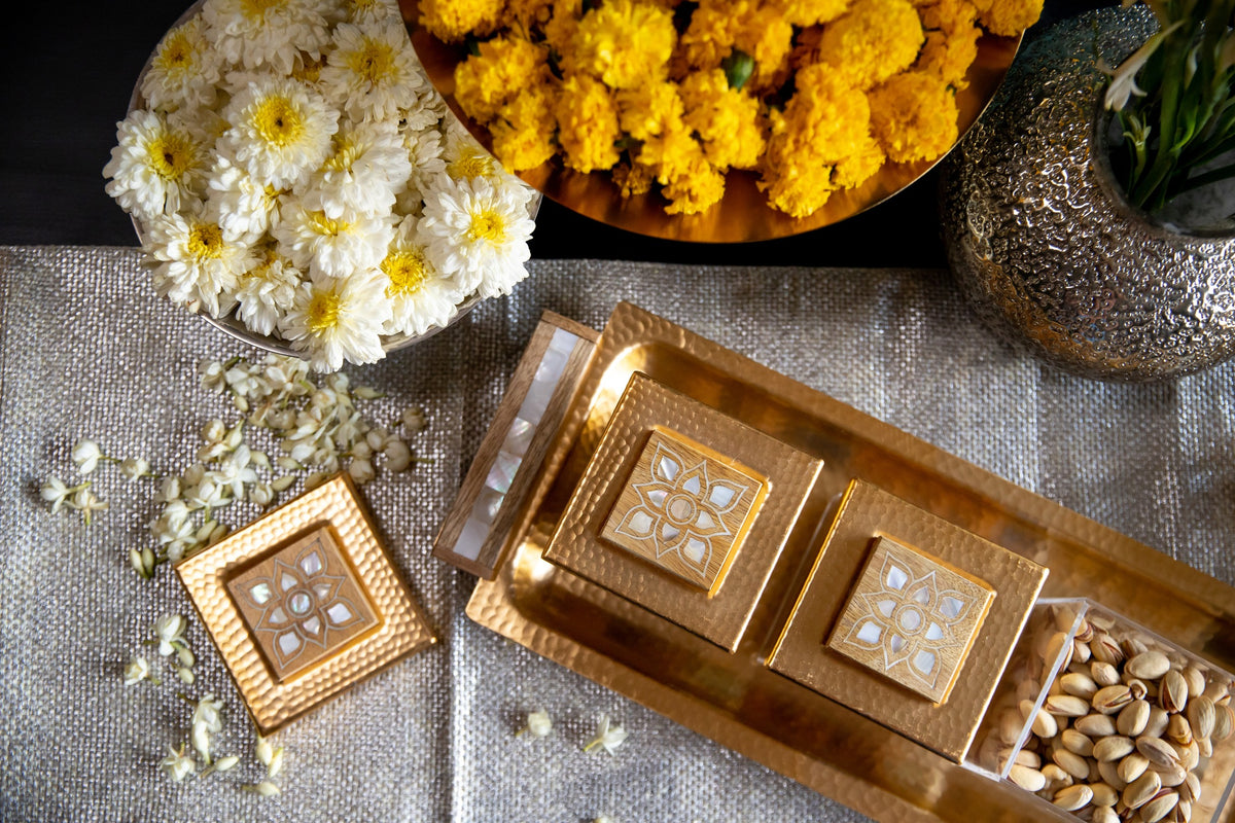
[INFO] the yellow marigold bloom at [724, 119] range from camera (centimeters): 47
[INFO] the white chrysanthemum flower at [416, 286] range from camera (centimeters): 60
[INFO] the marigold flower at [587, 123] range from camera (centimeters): 48
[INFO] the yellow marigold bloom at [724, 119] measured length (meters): 0.05
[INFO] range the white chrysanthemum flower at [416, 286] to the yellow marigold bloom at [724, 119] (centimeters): 21
